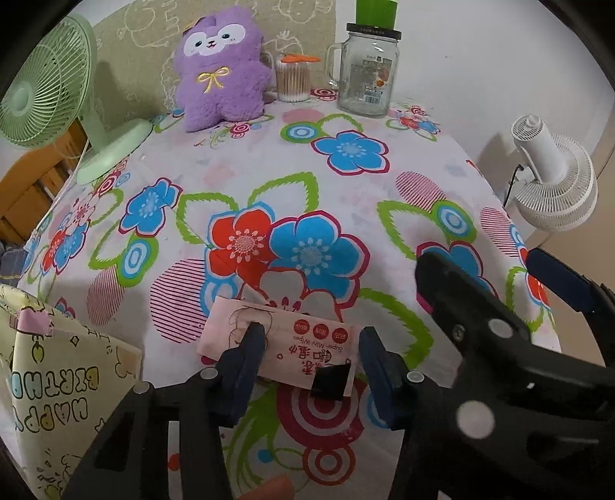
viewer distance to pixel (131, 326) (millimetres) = 133
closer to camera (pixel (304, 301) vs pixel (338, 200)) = pixel (304, 301)
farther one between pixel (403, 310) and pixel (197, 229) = pixel (197, 229)
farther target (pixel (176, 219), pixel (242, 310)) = pixel (176, 219)
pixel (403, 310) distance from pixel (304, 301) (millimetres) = 65
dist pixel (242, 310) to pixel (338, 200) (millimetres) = 116
